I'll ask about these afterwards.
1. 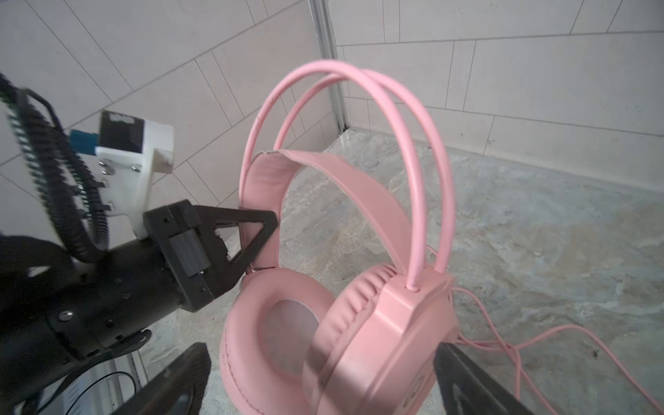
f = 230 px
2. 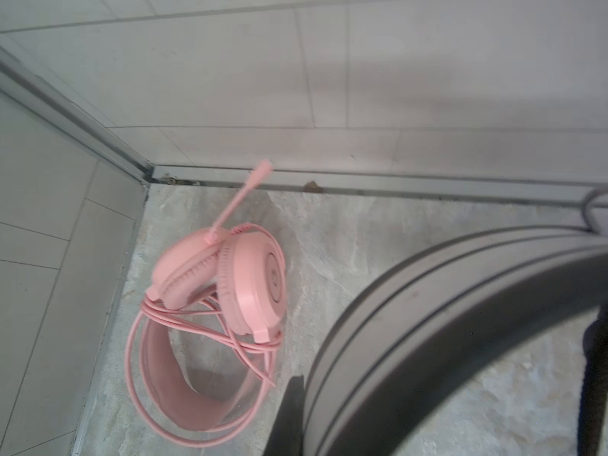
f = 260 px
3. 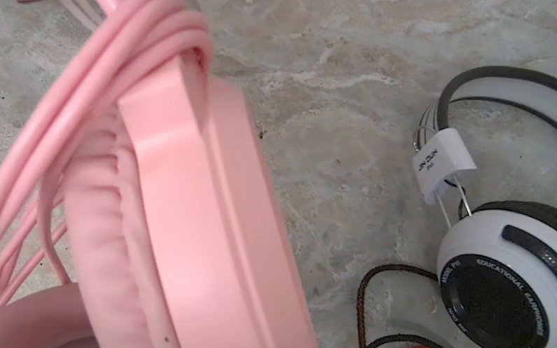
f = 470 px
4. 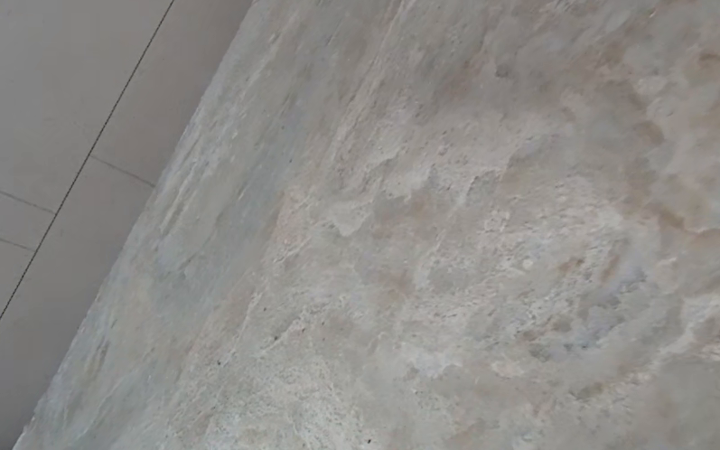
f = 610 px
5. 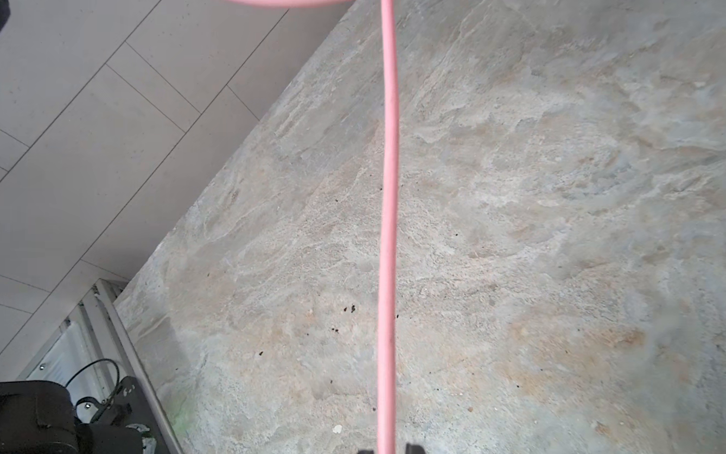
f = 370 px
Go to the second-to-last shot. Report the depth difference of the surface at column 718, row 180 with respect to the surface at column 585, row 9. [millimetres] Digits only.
-87
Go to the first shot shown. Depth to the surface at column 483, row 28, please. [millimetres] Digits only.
396
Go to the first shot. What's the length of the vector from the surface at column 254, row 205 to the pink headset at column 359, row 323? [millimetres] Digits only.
144
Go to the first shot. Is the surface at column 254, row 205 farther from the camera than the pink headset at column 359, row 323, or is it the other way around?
surface at column 254, row 205
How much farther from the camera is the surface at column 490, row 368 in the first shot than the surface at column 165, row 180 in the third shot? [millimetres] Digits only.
188
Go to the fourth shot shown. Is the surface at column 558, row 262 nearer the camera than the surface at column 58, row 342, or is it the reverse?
surface at column 558, row 262
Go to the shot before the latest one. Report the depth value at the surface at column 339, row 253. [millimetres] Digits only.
373
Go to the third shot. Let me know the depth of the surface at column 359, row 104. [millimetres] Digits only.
428
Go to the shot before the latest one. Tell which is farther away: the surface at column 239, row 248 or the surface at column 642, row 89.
surface at column 239, row 248
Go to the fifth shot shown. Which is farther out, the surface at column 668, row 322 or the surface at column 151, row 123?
surface at column 151, row 123
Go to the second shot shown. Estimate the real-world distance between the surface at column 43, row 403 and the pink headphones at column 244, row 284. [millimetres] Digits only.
348
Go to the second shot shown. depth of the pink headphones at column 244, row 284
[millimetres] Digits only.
231
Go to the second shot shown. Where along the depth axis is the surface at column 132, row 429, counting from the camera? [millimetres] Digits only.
305
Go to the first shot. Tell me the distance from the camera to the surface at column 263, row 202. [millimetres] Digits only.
214
